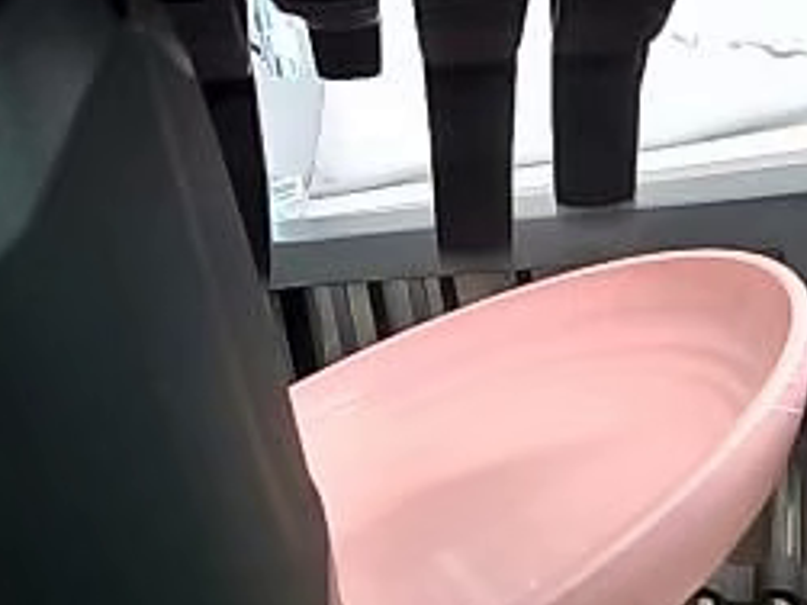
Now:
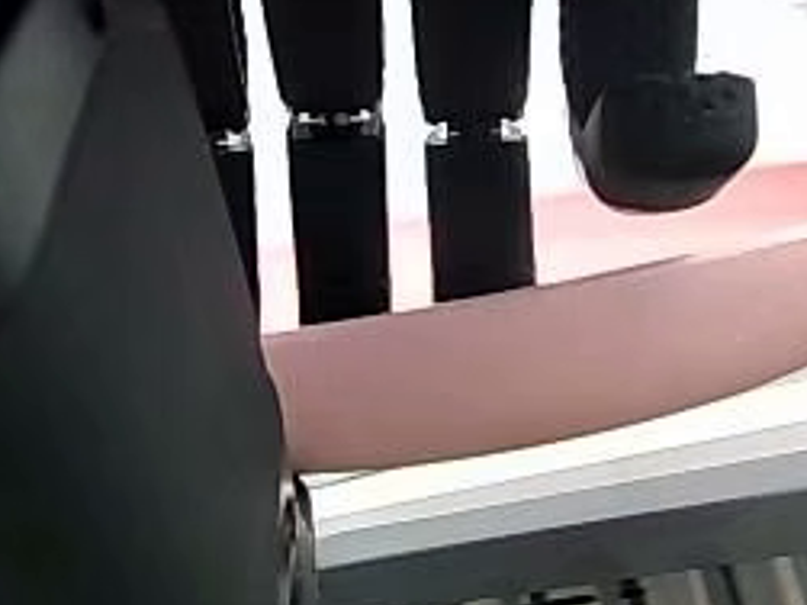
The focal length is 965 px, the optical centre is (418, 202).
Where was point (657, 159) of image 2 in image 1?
moved
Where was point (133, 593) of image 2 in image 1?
on the gripper
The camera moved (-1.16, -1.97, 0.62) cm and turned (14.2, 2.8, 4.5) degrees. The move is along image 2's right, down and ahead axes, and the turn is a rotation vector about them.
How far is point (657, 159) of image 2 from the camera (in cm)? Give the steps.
In image 1: it moved, so can't triangulate
Estimated depth ≈ 11.9 cm
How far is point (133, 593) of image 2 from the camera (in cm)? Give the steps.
In image 1: it moves with the camera, so can't triangulate
Estimated depth ≈ 6.0 cm
